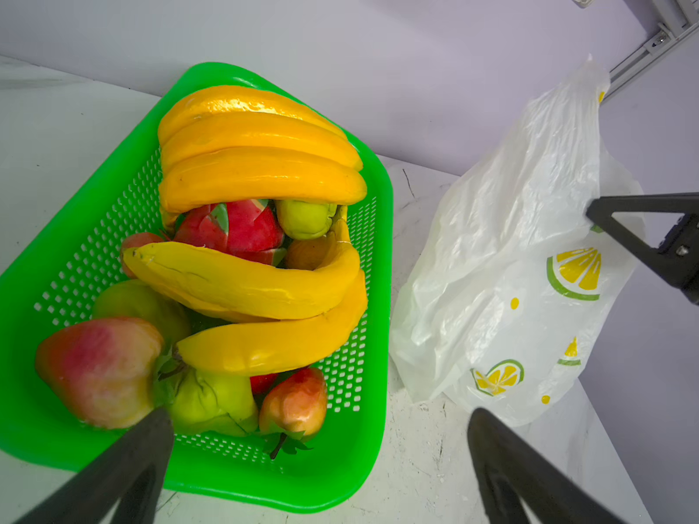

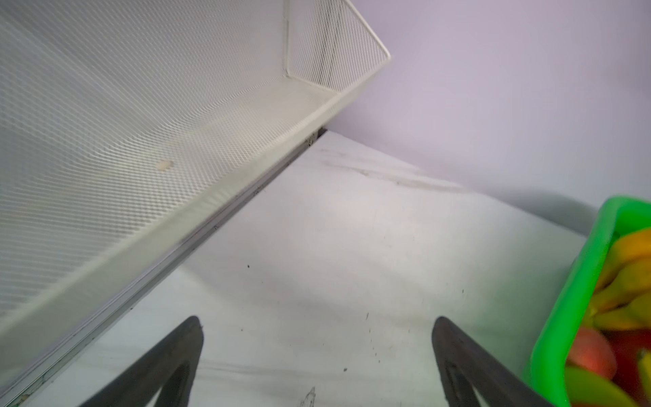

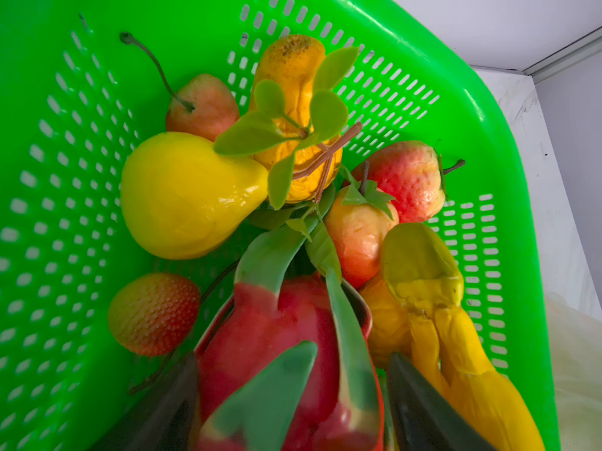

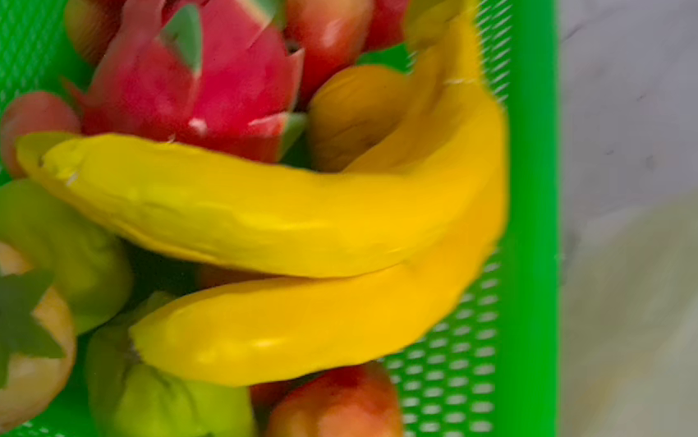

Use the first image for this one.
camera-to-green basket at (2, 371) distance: 14 cm.
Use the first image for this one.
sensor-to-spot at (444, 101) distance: 56 cm.
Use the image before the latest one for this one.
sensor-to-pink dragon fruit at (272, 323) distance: 10 cm.
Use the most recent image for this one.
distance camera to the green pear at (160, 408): 19 cm.
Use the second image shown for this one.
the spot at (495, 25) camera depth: 32 cm.
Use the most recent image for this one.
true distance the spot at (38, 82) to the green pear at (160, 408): 17 cm.
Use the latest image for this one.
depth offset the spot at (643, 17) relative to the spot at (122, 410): 40 cm.
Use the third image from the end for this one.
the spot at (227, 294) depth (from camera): 24 cm.
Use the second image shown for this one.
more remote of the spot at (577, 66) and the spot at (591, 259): The spot at (577, 66).
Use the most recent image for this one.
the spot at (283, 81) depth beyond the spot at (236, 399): 4 cm.
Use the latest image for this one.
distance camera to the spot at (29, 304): 14 cm.
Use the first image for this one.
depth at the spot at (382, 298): 30 cm.
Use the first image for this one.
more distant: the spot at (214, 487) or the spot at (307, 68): The spot at (307, 68).
